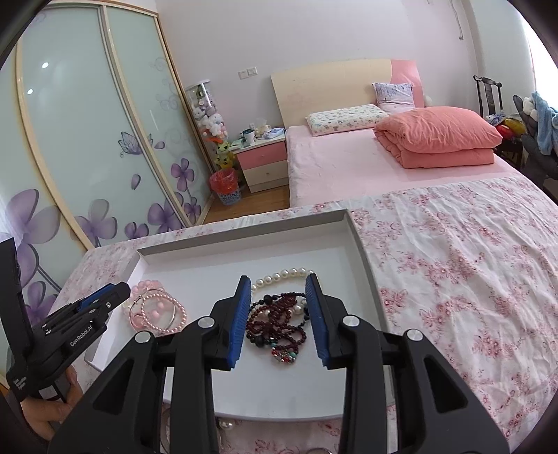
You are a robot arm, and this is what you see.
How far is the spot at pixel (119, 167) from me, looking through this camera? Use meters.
1.01 meters, roughly.

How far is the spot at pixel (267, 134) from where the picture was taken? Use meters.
Maybe 1.78 meters.

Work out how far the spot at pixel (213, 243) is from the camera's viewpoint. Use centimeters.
Approximately 28 centimeters.

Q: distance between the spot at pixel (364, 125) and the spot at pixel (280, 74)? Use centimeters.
It's about 90 centimeters.

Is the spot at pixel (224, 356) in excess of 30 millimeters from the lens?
Yes

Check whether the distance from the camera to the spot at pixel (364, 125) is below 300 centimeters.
Yes

